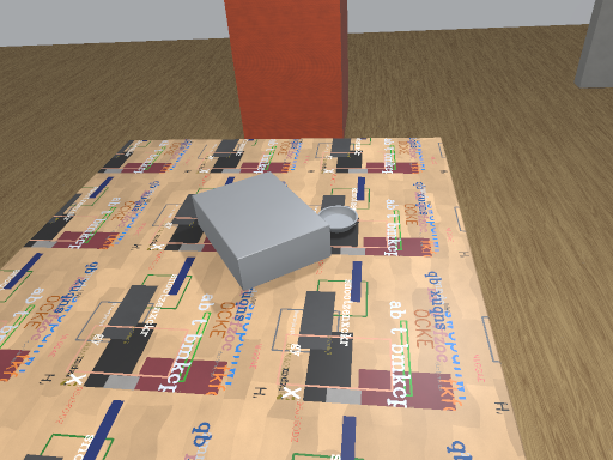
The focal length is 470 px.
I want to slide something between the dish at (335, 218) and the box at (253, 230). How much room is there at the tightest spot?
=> About 0.7in
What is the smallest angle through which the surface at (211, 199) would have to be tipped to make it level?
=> About 0°
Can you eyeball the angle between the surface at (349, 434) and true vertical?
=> About 90°
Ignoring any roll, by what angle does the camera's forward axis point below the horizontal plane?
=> About 35°
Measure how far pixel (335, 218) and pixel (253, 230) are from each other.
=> About 6.0in
